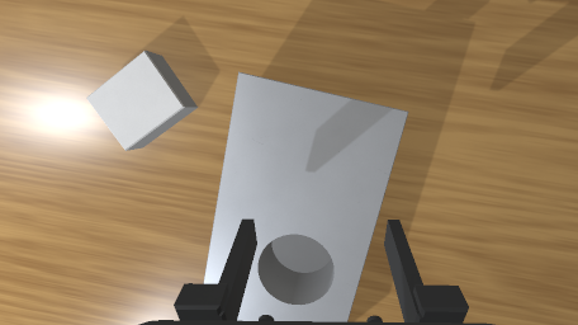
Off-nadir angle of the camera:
14 deg
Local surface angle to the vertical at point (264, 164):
90 deg
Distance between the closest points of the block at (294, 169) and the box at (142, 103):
40 mm
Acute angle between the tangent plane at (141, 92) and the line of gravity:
90 deg
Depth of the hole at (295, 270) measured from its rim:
37 mm
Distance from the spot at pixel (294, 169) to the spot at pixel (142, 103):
113 mm
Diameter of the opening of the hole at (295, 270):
48 mm
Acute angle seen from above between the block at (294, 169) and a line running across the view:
78 deg
